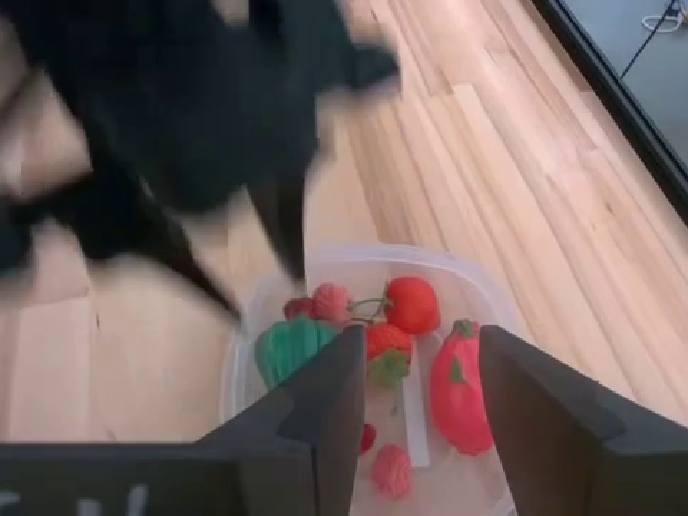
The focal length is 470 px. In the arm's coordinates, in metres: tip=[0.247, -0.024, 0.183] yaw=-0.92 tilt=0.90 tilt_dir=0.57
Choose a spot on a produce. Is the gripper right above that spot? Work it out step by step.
Produce: at (294, 338)
Where the gripper would land: (372, 457)
Gap right in the picture ≈ -0.048 m
Gap up in the picture ≈ 0.058 m
Picture right, in the arm's axes = (cos(yaw), sin(yaw)) = (cos(-0.92), sin(-0.92)) = (0.606, -0.796)
Picture up, in the arm's axes = (-sin(yaw), cos(yaw)) = (0.796, 0.606)
Move = gap right × picture right + gap up × picture up = -0.048 × (0.606, -0.796) + 0.058 × (0.796, 0.606) = (0.017, 0.073) m
Goal = tip + move = (0.247, -0.024) + (0.017, 0.073) = (0.264, 0.049) m
Length of the move = √(0.017² + 0.073²) = 0.075 m
Lined up (within 0.02 m)? 0.075 ≥ 0.02, so no
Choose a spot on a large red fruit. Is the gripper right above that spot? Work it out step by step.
Large red fruit: at (412, 306)
Where the gripper would land: (372, 457)
Gap right in the picture ≈ 0.022 m
Gap up in the picture ≈ 0.086 m
Picture right, in the arm's axes = (cos(yaw), sin(yaw)) = (cos(-0.92), sin(-0.92)) = (0.606, -0.796)
Picture up, in the arm's axes = (-sin(yaw), cos(yaw)) = (0.796, 0.606)
Move = gap right × picture right + gap up × picture up = 0.022 × (0.606, -0.796) + 0.086 × (0.796, 0.606) = (0.082, 0.035) m
Goal = tip + move = (0.247, -0.024) + (0.082, 0.035) = (0.329, 0.011) m
Length of the move = √(0.082² + 0.035²) = 0.089 m
Lined up (within 0.02 m)? 0.089 ≥ 0.02, so no
